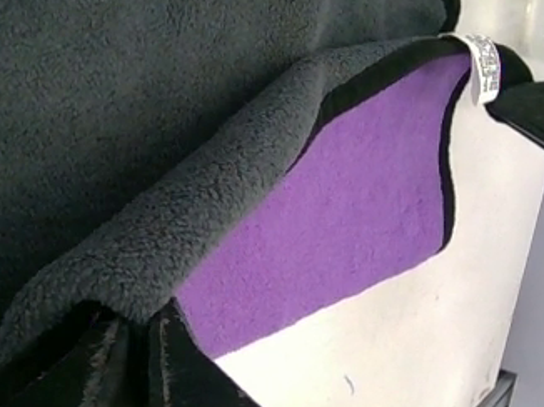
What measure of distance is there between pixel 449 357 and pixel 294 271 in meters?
0.347

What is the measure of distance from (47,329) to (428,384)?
1.474 feet

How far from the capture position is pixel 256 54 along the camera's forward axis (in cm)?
22.4

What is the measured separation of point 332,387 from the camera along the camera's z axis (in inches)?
14.19

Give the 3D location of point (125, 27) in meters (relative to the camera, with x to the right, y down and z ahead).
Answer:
(-0.039, -0.047, 0.171)

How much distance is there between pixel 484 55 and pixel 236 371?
179 millimetres

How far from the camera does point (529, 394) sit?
2.729ft

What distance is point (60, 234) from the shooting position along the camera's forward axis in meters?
0.167

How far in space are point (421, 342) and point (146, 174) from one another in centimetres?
34.2

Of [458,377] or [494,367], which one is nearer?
[458,377]

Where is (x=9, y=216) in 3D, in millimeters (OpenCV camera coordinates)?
(-64, 3, 151)

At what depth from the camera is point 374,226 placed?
12.29 inches

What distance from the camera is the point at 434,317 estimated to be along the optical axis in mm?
496

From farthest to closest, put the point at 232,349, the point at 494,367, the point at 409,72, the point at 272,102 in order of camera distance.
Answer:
the point at 494,367
the point at 409,72
the point at 232,349
the point at 272,102

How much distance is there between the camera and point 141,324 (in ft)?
0.404

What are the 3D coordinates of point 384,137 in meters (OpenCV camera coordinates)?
(0.049, -0.029, 0.297)

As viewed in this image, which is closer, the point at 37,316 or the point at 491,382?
the point at 37,316

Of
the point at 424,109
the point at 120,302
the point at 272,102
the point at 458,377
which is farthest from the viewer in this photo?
the point at 458,377

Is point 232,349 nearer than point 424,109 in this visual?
Yes

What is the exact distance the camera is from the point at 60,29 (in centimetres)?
15.2

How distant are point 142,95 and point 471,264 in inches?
16.68

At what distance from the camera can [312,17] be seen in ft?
0.817

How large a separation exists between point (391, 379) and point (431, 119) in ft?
0.649
